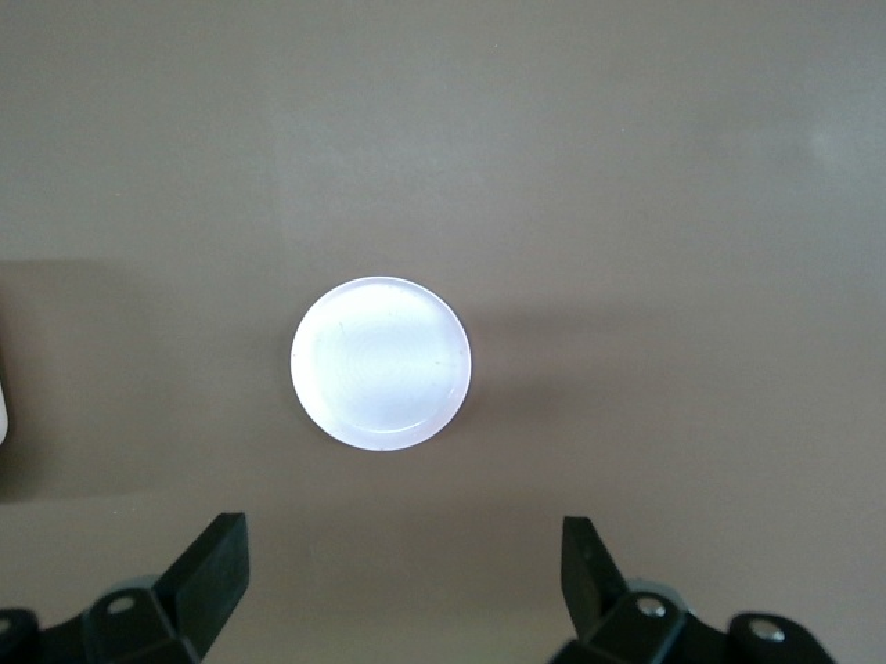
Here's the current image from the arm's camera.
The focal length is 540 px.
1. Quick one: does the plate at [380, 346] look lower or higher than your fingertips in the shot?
higher
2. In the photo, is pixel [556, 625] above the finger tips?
nope
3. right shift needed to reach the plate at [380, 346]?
nope
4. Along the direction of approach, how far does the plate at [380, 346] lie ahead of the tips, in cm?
40.4
